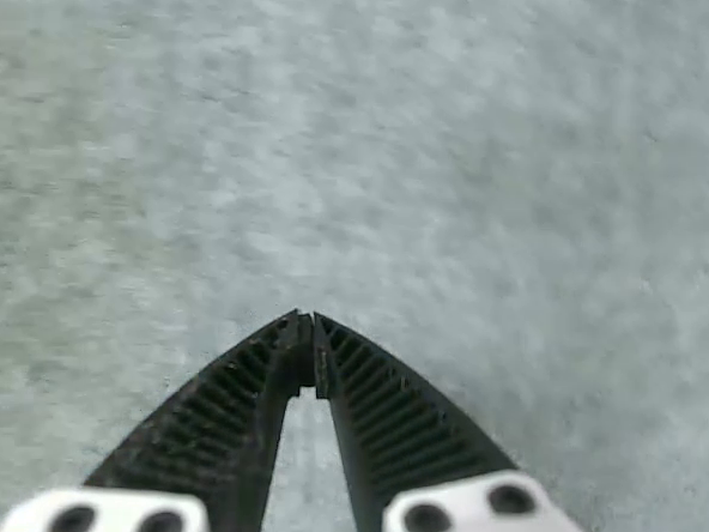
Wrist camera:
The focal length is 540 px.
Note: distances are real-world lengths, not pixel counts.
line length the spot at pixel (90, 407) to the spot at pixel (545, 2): 9.1 inches.
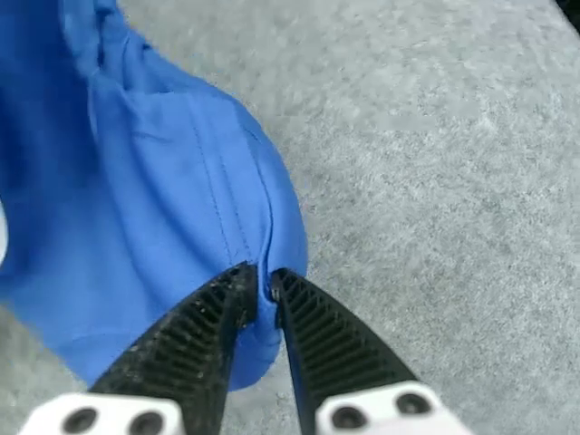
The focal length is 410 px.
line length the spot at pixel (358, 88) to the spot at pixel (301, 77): 1.5 inches.
